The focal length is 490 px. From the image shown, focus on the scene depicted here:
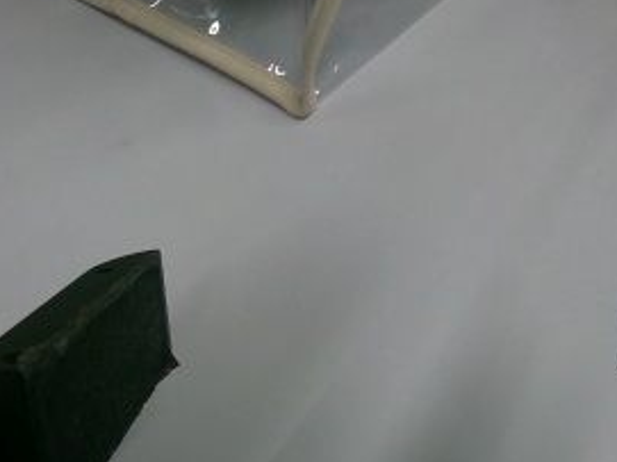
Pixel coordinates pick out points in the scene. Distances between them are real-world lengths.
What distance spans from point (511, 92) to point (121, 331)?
0.685ft

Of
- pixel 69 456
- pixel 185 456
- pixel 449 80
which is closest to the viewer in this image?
pixel 69 456

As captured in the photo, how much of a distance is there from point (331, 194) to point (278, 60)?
0.081 m

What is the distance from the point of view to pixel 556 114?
0.219 metres

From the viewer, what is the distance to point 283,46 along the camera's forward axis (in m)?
0.234

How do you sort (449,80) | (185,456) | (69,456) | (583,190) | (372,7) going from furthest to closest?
(372,7), (449,80), (583,190), (185,456), (69,456)

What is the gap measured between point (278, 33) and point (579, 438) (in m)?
0.209

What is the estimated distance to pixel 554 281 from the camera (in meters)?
0.166

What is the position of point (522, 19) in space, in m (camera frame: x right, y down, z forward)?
(0.119, -0.118, 0.265)

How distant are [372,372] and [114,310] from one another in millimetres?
87

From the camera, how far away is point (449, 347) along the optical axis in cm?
15.0

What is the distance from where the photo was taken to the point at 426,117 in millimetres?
213

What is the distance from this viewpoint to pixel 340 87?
221 millimetres

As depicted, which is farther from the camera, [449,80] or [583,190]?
[449,80]

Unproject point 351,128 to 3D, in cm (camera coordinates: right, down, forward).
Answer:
(1.8, -4.3, 20.5)

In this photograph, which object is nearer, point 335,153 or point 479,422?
point 479,422

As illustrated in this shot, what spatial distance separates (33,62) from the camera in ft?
0.715

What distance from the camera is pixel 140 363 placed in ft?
0.280

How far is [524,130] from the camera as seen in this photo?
8.31 inches

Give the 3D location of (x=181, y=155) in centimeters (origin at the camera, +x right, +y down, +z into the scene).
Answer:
(-4.8, -2.8, 19.1)

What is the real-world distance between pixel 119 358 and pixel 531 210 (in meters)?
0.159

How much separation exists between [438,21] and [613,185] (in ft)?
0.411

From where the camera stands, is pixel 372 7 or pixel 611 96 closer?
pixel 611 96
